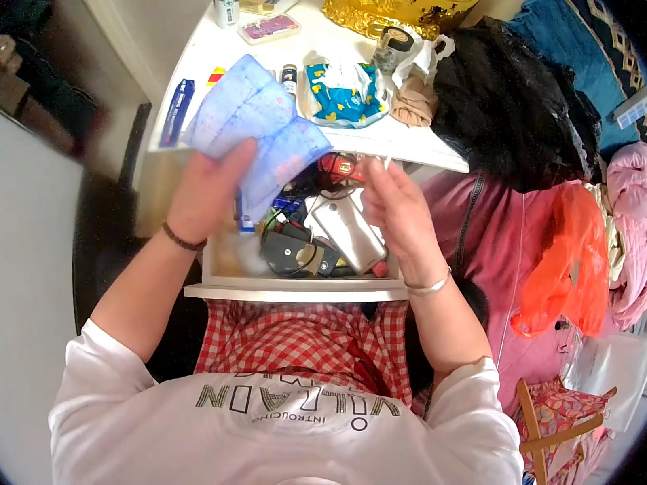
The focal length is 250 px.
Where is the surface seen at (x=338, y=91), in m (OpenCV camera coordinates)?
(0.021, -0.182, 0.262)

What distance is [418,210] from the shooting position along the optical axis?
247 millimetres

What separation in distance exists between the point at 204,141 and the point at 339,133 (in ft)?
0.547

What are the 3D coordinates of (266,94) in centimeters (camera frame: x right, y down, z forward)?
(-4.9, -13.3, 19.1)

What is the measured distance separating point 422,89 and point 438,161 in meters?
0.116

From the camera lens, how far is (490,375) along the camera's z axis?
9.39 inches

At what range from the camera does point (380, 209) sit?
10.96 inches

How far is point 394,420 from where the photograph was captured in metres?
0.208

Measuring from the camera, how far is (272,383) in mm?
240

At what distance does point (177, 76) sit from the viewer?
252 mm

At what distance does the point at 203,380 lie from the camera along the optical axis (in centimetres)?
22.3

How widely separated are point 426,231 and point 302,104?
0.687 feet

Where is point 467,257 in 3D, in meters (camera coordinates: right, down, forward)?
(0.274, 0.028, 0.417)

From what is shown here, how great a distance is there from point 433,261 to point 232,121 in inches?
9.95

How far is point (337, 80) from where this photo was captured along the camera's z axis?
25.7 centimetres

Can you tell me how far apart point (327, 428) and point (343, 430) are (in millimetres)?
16

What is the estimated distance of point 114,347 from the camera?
180 millimetres

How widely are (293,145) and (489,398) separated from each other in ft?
1.145
